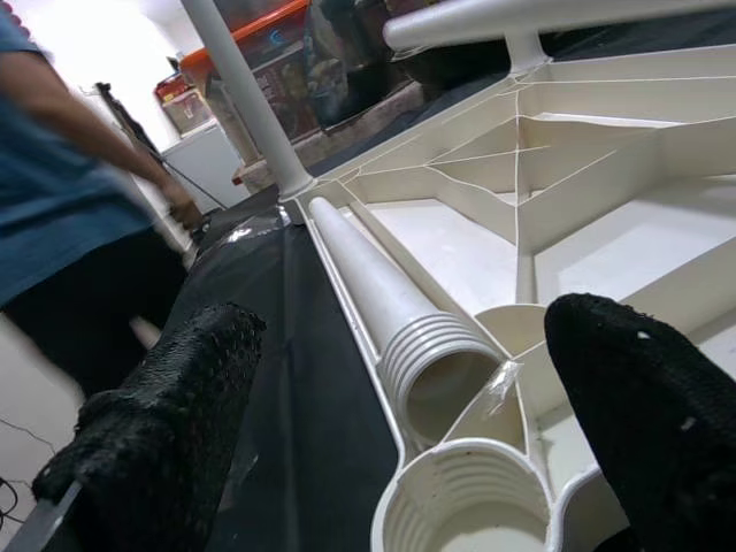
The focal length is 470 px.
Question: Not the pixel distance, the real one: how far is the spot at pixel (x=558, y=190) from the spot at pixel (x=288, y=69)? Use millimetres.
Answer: It's about 964mm.

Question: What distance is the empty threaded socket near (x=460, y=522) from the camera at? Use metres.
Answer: That's 0.156m.

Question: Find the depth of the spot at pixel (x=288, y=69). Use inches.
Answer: About 42.9in from the camera.

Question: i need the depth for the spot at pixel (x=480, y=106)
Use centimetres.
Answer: Around 54.1cm.

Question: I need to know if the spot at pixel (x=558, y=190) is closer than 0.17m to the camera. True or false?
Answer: False.

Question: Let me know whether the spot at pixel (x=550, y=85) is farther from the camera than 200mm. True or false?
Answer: True.

